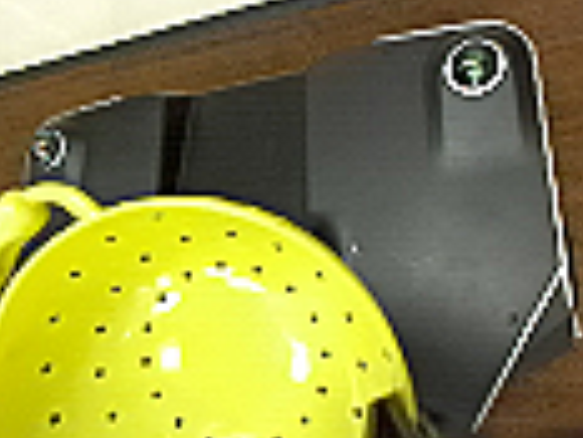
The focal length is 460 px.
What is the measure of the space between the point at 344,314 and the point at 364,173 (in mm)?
312

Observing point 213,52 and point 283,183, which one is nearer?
point 283,183

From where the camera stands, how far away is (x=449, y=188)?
1.347 ft

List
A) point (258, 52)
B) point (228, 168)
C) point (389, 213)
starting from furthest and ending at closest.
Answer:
1. point (258, 52)
2. point (228, 168)
3. point (389, 213)

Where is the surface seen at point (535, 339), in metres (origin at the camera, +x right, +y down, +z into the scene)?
(0.203, 0.101, 0.363)

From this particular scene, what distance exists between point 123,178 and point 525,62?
468mm

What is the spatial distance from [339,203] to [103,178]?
0.32 meters

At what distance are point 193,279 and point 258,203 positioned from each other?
1.195ft

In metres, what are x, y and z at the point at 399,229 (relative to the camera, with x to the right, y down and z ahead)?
(0.102, 0.009, 0.422)

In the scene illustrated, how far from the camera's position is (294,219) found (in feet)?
1.62

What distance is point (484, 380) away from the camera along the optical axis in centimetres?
36.0

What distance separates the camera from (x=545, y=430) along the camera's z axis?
57.9 centimetres

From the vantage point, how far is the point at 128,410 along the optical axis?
15.5 centimetres

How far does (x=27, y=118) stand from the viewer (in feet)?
3.49

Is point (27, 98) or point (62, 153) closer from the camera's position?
point (62, 153)

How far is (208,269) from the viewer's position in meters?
0.16

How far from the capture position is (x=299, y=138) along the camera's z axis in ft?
1.72

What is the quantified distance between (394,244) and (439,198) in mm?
60

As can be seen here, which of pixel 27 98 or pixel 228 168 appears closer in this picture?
pixel 228 168

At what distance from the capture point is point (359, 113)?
0.46 m

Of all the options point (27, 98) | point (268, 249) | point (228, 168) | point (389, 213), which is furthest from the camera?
point (27, 98)

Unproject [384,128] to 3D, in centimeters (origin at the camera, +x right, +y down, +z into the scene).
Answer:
(9.3, -9.1, 44.8)

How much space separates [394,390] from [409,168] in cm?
33.1
